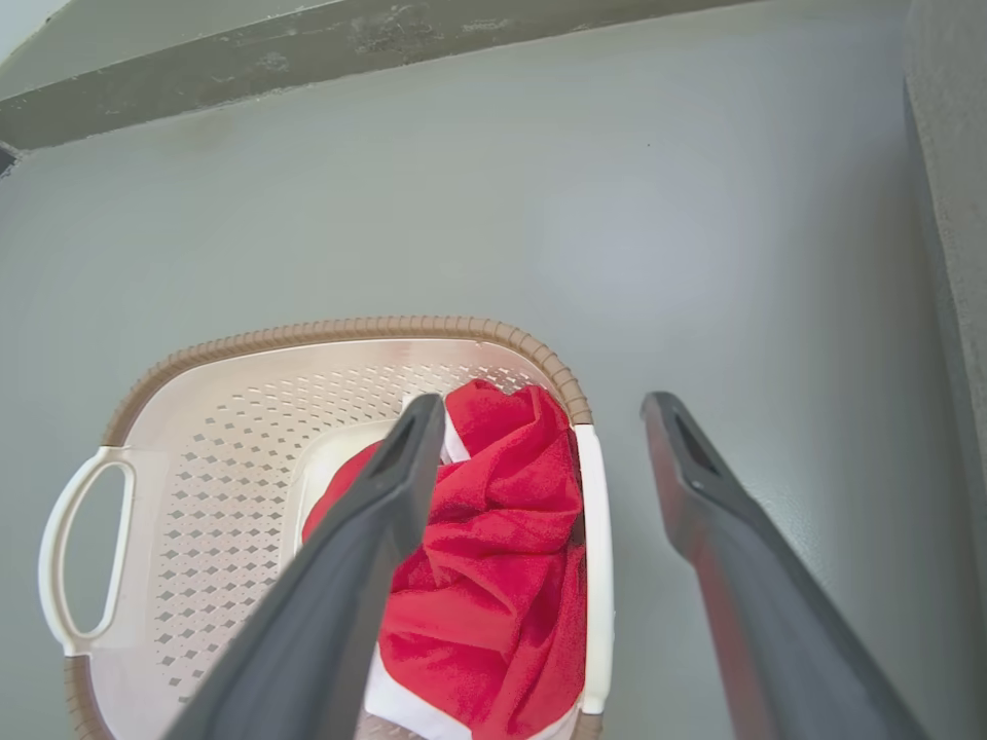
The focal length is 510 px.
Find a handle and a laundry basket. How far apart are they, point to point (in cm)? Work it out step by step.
Handle: at (110, 458), depth ~ 28.2 cm
Laundry basket: at (239, 424), depth ~ 34.2 cm
Difference in the image plane ~ 4.5 cm
Depth difference = 34.2 - 28.2 = 6.0 cm
Total distance = sqrt(difference in the image plane**2 + depth difference**2) = sqrt(4.5**2 + 6.0**2) = 7.5 cm
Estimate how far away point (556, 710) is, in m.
0.23
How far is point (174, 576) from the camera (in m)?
0.31
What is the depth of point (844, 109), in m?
0.37
